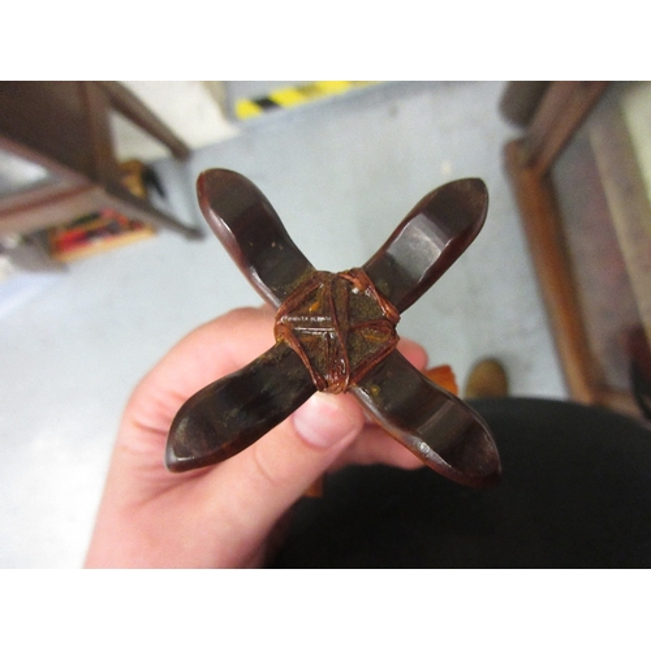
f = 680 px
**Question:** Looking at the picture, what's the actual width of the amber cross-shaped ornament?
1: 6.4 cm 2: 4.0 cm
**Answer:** 1: 6.4 cm

